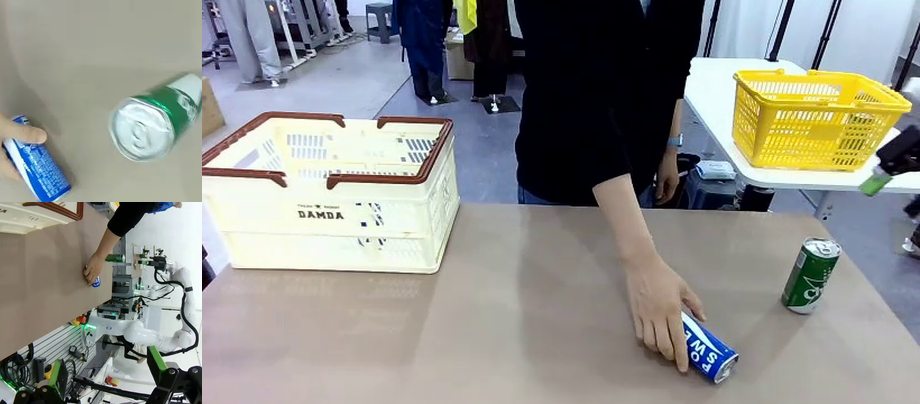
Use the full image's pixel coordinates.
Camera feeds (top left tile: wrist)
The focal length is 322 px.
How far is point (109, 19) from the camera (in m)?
0.370
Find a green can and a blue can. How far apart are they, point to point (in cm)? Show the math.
Green can: pixel (158, 117), depth ≈ 23.3 cm
Blue can: pixel (38, 170), depth ≈ 44.5 cm
Offset across the image ≈ 14.8 cm
Depth offset = 44.5 - 23.3 = 21.2 cm
Straight-line distance = √(offset across the image² + depth offset²) = √(14.8² + 21.2²) = 25.9 cm
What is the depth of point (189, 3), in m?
0.314
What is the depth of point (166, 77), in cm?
35.2
